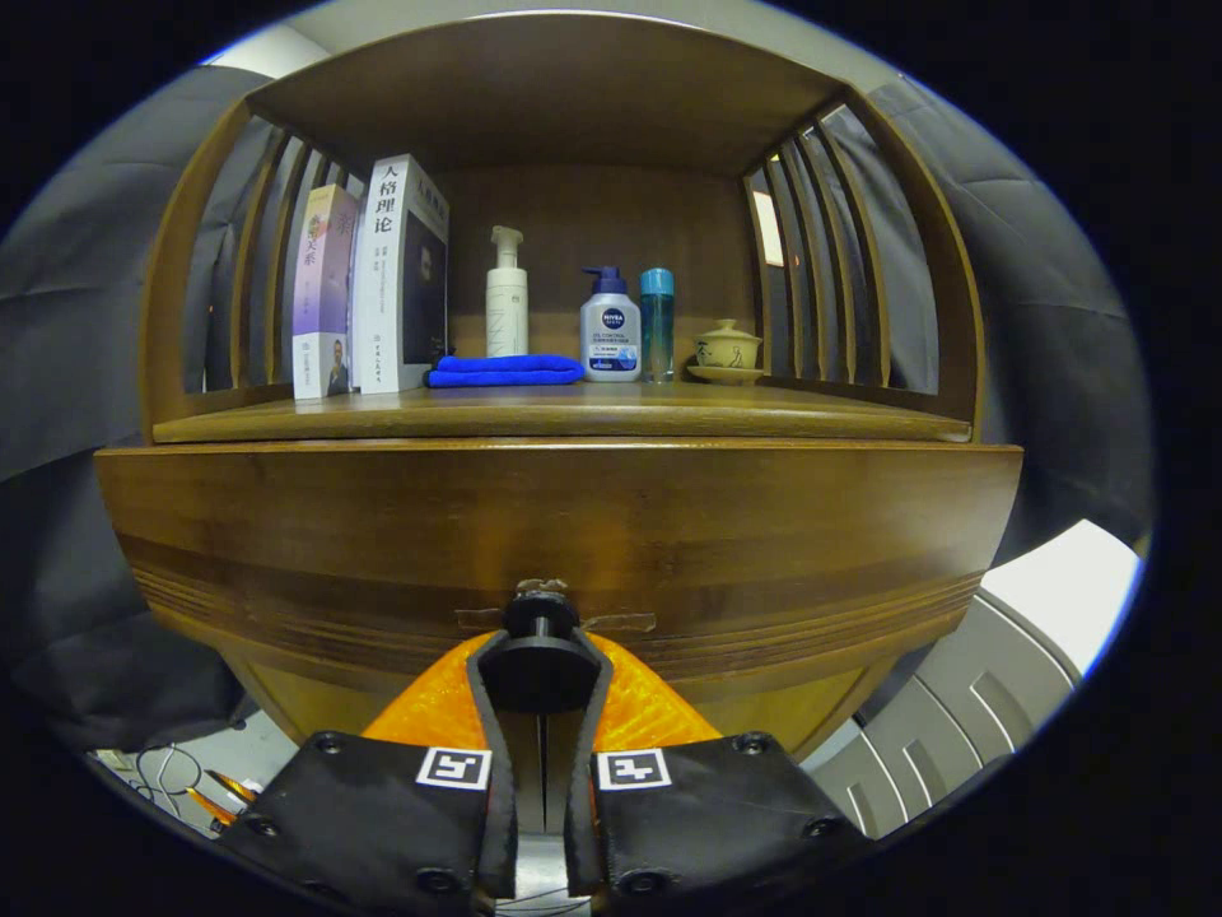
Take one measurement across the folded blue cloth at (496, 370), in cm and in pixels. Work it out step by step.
True size ≈ 13.6 cm
Opposite edges: (429, 372), (584, 368)
Size in pixels = √((584 − 429)² + (372 − 368)²) = 155 px
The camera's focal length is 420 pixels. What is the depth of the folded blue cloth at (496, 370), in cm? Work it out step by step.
Depth = focal length × true size / size in pixels = 420 × 13.6 / 155 = 36.9 cm
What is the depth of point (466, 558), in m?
0.149
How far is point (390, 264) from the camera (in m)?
0.285
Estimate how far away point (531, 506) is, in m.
0.140
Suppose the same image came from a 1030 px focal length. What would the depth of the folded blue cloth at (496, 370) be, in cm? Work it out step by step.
Depth = focal length × true size / size in pixels = 1030 × 13.6 / 155 = 90.4 cm
